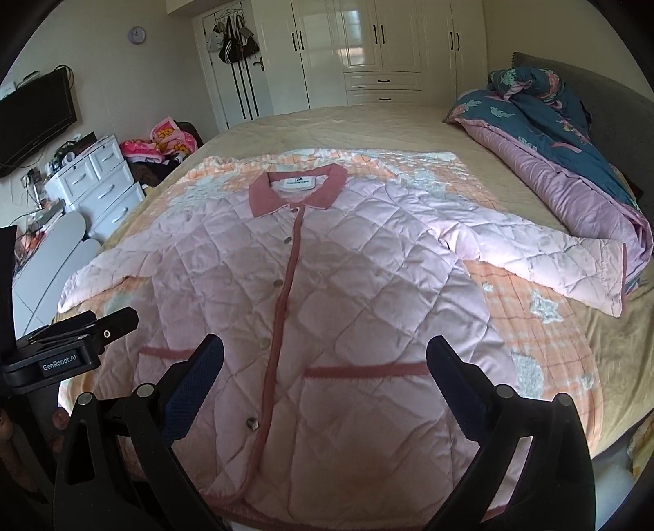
Is the tan bed at (368,127) nearer to the camera than point (222,129), or the other way round? Answer in a sentence.

The tan bed at (368,127) is closest.

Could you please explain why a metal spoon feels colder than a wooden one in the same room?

Metal conducts heat away from your hand faster than wood does, so it feels colder even at the same temperature.

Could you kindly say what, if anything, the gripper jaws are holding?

Nothing; the jaws are open.

I'd like the distance from the camera to point (282,435). Give it in inches. Tell me briefly.

8.0 in.

How far from the camera would you say point (278,108) is (inches)? Answer in a sentence.

That's 89.7 in.

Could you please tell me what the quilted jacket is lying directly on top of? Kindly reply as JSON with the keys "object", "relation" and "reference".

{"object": "quilted jacket", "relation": "on", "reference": "orange patterned blanket"}

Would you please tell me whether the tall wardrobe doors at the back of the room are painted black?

No, they are white.

What's the distance to point (142,115) from the camera position (inches)? Tell me briefly.

Roughly 60.4 in from the viewpoint.

